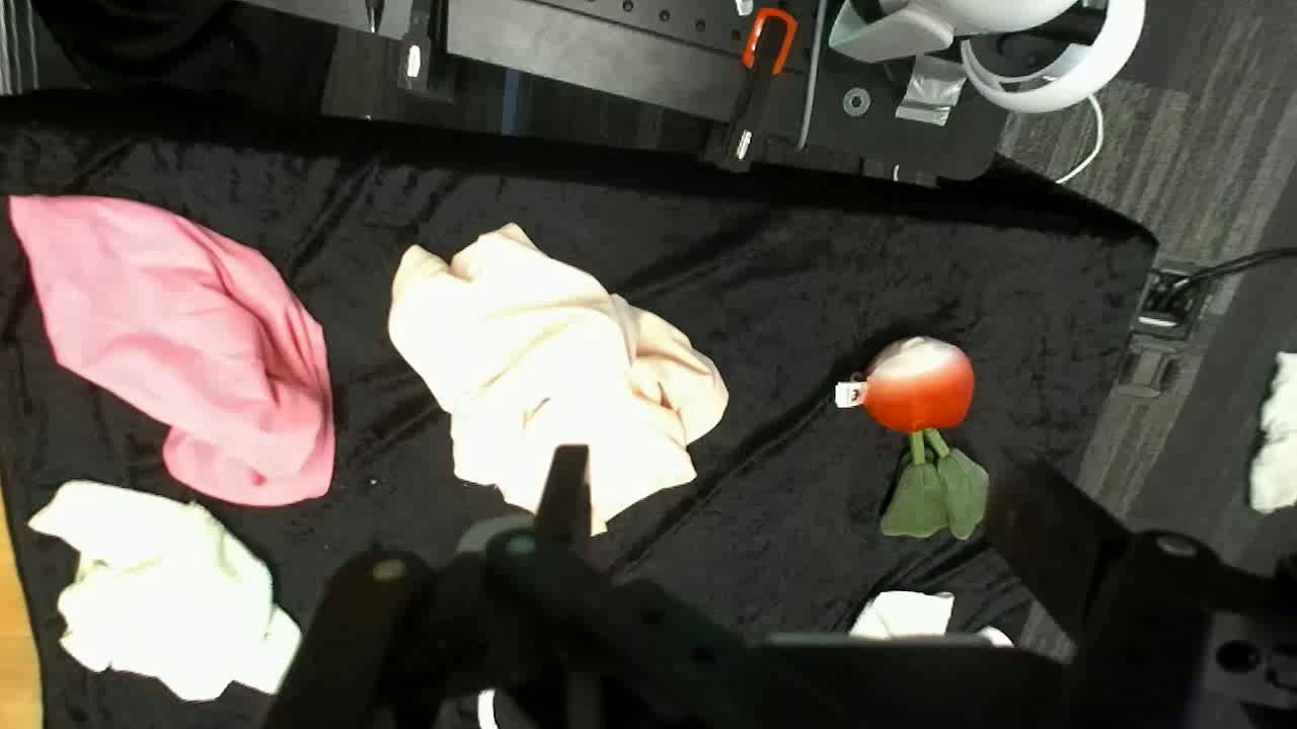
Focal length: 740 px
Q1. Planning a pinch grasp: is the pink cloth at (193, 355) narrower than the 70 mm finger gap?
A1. nope

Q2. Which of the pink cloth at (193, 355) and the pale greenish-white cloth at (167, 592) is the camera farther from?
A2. pale greenish-white cloth

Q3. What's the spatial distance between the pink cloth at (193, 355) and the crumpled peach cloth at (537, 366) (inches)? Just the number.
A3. 9

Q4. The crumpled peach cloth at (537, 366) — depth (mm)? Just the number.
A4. 537

